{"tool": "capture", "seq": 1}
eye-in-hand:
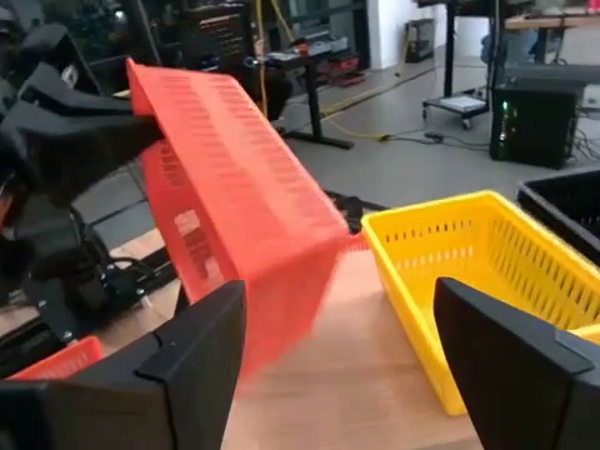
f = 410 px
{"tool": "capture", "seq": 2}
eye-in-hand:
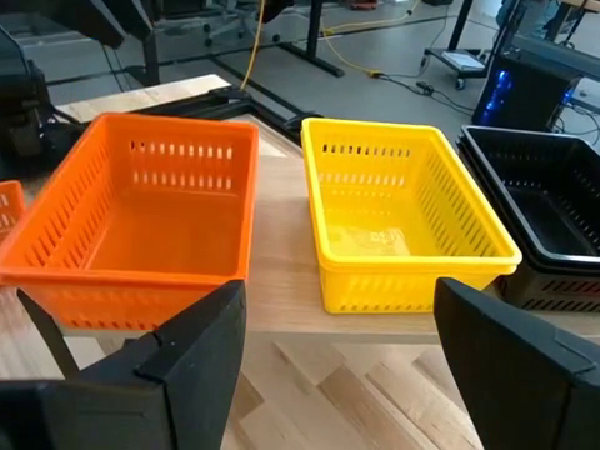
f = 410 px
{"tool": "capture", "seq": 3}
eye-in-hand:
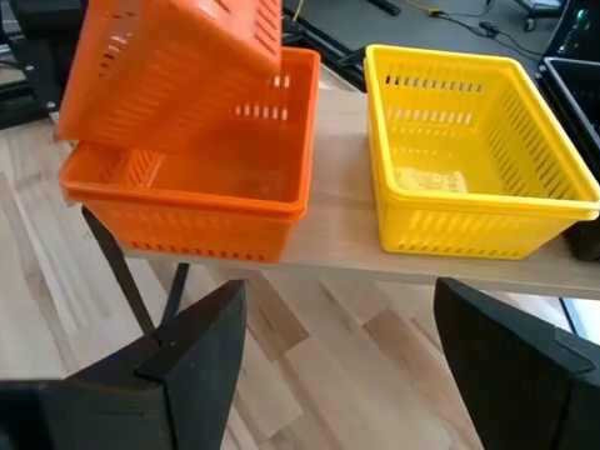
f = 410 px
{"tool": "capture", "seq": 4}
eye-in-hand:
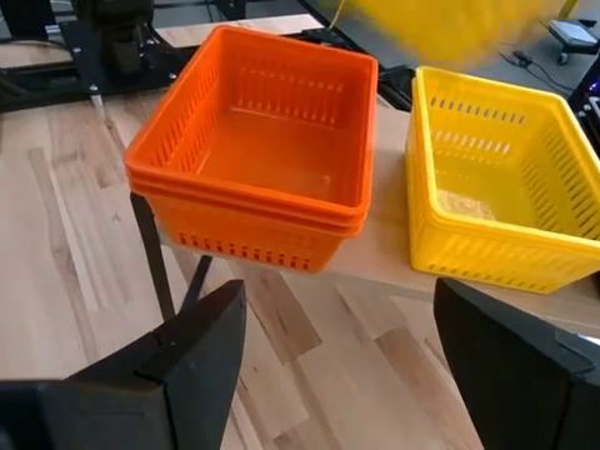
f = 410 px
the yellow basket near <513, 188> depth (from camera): 0.31 m
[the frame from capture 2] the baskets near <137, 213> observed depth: 0.30 m
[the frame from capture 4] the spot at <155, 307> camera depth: 0.38 m
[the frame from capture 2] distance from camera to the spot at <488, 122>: 2.97 m
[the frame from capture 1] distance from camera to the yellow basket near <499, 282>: 0.31 m
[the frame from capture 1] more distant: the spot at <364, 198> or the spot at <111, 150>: the spot at <364, 198>
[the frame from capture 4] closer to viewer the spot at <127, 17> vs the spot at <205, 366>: the spot at <205, 366>
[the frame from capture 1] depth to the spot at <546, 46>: 3.02 m
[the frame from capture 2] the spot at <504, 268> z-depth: 0.22 m
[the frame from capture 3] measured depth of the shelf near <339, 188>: 0.29 m
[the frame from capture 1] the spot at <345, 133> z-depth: 3.92 m
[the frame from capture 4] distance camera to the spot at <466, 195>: 0.31 m
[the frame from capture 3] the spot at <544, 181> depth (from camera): 0.24 m
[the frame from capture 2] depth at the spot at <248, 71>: 3.29 m
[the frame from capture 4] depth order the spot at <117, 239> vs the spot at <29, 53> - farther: the spot at <29, 53>
